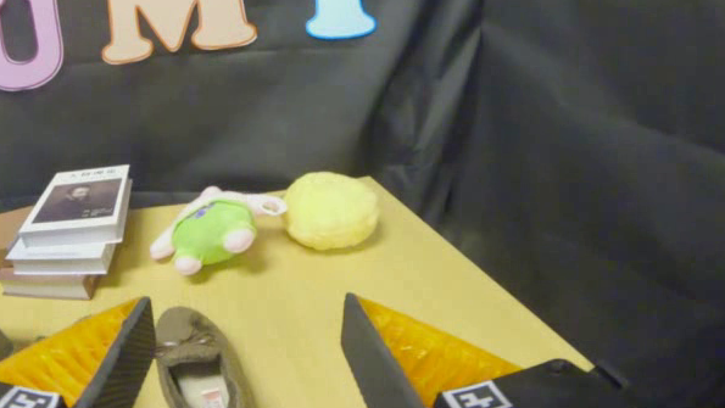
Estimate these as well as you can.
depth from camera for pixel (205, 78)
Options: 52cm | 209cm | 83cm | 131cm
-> 83cm
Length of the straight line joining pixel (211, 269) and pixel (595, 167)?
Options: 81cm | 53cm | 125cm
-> 81cm
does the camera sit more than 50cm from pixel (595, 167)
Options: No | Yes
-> Yes
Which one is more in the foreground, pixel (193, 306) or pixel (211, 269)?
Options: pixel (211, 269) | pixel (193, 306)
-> pixel (193, 306)
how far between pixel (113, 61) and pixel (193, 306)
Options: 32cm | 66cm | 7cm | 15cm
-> 66cm
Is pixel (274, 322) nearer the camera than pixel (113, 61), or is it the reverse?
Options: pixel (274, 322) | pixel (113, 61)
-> pixel (274, 322)
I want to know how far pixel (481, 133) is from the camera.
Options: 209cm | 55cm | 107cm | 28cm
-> 107cm
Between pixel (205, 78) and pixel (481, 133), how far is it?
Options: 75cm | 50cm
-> 75cm
